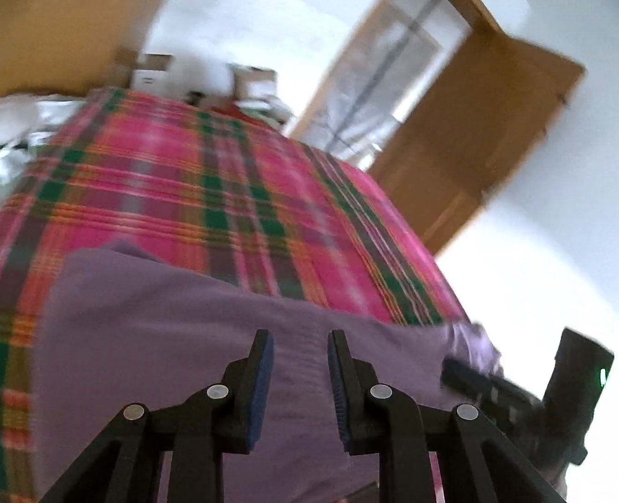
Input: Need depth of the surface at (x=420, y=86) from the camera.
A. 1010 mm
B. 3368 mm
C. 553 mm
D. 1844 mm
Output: D.
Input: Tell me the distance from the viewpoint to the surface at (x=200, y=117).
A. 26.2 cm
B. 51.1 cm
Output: B.
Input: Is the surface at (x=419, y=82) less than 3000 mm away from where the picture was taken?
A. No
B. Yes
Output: B.
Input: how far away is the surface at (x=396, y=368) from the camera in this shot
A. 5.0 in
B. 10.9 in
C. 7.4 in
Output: B.
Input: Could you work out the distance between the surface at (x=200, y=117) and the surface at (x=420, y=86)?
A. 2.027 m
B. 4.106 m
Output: A.
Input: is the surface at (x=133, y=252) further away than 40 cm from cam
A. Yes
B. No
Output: B.
